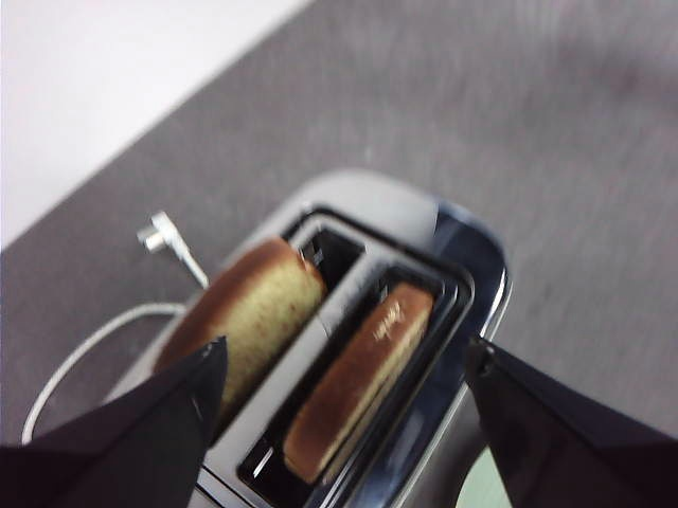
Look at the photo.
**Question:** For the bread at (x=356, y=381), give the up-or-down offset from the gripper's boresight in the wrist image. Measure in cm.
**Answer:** 6.5 cm down.

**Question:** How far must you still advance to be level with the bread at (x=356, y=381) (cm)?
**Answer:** 8.8 cm.

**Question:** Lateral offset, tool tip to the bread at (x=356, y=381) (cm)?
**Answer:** 0.3 cm to the right.

